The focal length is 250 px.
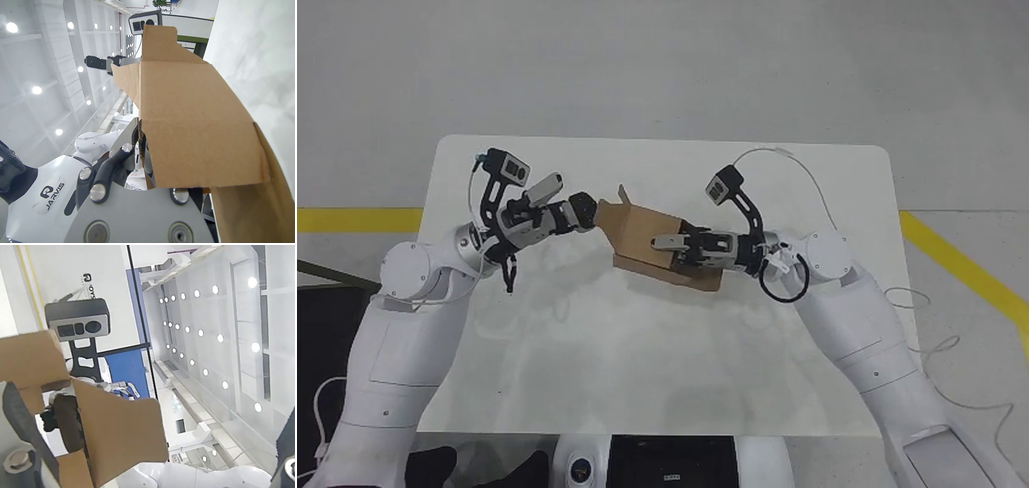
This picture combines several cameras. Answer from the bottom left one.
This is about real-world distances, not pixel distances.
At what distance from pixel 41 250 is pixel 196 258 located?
485.3 centimetres

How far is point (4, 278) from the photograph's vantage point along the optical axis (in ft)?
7.36

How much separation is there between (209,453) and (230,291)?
4.13 metres

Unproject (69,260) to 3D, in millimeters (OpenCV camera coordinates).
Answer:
(-846, -1161, 2891)

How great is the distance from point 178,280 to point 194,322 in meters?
1.47

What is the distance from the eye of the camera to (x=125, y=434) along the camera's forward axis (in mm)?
148

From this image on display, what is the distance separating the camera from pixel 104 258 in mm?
2917

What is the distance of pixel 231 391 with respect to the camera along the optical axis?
6.57 metres

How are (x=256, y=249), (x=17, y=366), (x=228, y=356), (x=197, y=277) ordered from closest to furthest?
(x=17, y=366), (x=256, y=249), (x=228, y=356), (x=197, y=277)

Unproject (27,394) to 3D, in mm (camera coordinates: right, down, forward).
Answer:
(-76, 18, 163)

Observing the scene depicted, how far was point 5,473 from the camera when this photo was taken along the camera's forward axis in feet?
0.24

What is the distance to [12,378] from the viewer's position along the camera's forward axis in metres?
0.15

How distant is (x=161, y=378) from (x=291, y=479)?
7.83 m

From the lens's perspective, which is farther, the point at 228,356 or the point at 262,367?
the point at 228,356

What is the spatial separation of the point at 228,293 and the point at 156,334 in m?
2.82

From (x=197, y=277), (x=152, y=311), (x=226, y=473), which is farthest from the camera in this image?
(x=152, y=311)

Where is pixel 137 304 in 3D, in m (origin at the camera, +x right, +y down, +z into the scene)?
(-0.115, -0.726, 3.054)

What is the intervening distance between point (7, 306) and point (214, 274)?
6642 mm

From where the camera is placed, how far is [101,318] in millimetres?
287

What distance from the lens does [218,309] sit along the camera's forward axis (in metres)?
6.66

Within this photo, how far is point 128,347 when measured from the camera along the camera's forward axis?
3.09 meters

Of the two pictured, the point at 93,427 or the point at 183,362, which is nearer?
the point at 93,427

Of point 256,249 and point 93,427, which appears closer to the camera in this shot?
point 93,427
